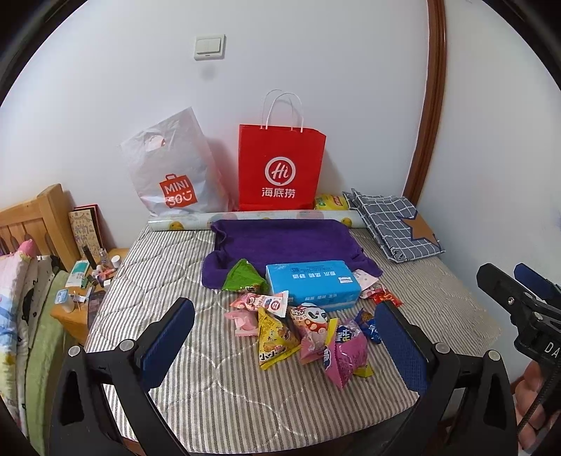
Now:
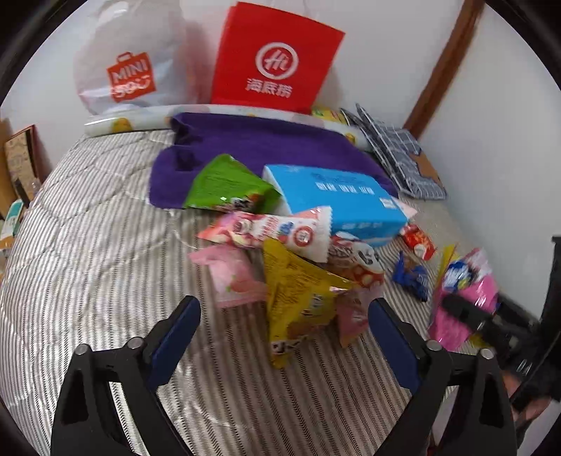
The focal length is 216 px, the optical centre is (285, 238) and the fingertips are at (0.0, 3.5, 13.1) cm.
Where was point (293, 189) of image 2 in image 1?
[277, 280]
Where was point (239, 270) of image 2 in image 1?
[246, 321]
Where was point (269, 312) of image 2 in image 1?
[258, 340]
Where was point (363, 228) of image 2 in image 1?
[321, 298]
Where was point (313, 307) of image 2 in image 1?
[271, 335]
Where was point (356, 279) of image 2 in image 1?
[307, 326]
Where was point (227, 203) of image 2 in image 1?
[243, 288]
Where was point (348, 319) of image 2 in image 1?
[306, 348]
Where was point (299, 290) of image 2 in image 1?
[267, 328]
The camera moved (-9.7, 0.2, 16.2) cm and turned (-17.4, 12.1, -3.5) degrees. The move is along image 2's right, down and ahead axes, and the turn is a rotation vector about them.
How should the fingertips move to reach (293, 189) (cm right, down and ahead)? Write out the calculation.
Match in image 1: (277, 280)
Lens distortion: small
Without the rotation = (277, 280) rotated by (17.4, -12.1, 3.5) degrees = (230, 212)
Shift in x = 230 − 293 = -63 px
Pixels from centre = 230 − 285 = -55 px
Depth = (focal length × move right − pixels from centre × move ahead) / shift = (216 × (-9.7) − (-55) × 16.2) / (-63) = (-2095.2 − (-891)) / (-63) = -1204.2 / (-63) = 19.1 cm
Right of the camera = (x − centre x) × depth / focal length = (293 − 285) × 19.1 / 216 = 0.7 cm
Down from the camera = (y − centre y) × depth / focal length = (189 − 238) × 19.1 / 216 = -4.3 cm
From the fingertips = (right, down, depth) − fingertips = (0.7, -4.3, 19.1) − (0.0, 3.5, 13.1) = (0.7, -7.8, 6.0) cm
If I closed now, would that point be between the fingertips? no
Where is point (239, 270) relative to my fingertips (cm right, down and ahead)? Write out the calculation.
Match in image 1: (246, 321)
Lens distortion: too large to triangulate
Depth ≈ 16.2 cm
Right of the camera = (x − centre x) × depth / focal length = (239 − 285) × 16.2 / 216 = -3.4 cm
Down from the camera = (y − centre y) × depth / focal length = (270 − 238) × 16.2 / 216 = 2.4 cm
From the fingertips = (right, down, depth) − fingertips = (-3.4, 2.4, 16.2) − (0.0, 3.5, 13.1) = (-3.4, -1.1, 3.1) cm
If I closed now, would that point be between the fingertips? no
